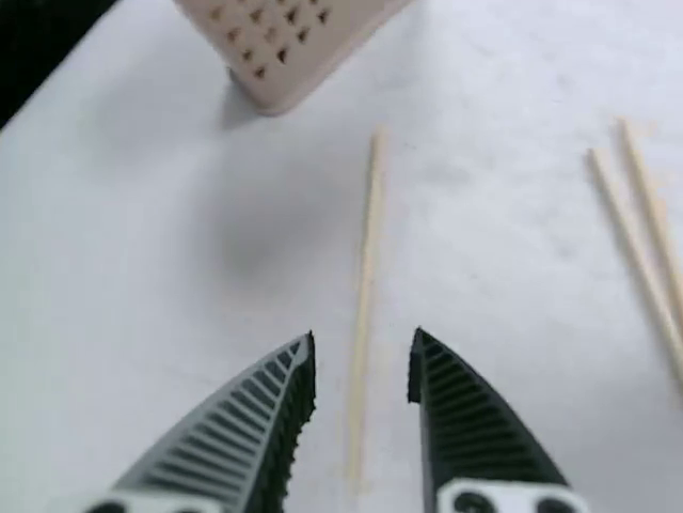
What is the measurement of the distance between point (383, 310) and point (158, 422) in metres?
0.15

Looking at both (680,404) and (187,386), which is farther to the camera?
(187,386)

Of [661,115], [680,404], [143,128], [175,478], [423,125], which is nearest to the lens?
[175,478]

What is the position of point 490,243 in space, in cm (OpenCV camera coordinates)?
(7.4, -0.7, 24.3)

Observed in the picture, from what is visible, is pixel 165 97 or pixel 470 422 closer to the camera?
pixel 470 422

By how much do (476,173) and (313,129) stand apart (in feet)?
0.35

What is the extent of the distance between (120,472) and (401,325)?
7.32 inches

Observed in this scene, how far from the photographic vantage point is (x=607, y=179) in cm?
23.3

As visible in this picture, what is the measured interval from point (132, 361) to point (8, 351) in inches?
4.47

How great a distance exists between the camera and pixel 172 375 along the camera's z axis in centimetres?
28.7

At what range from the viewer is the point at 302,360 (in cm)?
11.9

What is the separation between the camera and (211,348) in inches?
11.12

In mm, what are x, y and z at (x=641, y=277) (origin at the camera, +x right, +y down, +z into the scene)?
(133, 9, 215)

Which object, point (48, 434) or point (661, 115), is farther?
point (48, 434)

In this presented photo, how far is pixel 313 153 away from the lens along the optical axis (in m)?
0.30

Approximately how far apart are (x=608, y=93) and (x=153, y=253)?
28.2cm

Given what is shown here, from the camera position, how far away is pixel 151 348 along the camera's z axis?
0.977 feet

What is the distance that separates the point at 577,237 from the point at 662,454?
0.319ft

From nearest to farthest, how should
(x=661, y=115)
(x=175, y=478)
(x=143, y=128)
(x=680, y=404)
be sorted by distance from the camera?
(x=175, y=478) < (x=680, y=404) < (x=661, y=115) < (x=143, y=128)

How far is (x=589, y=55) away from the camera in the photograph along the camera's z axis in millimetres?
254

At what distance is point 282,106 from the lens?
313 millimetres

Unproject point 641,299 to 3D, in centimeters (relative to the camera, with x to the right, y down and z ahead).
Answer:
(13.2, 1.9, 21.3)

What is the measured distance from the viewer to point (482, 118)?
265mm
